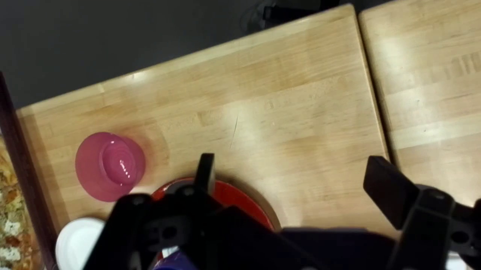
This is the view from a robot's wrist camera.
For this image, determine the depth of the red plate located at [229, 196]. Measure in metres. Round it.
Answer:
0.44 metres
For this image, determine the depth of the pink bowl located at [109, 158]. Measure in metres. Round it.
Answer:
0.50 metres
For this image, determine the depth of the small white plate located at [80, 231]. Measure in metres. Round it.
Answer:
0.52 metres
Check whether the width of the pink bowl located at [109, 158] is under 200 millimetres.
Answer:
Yes
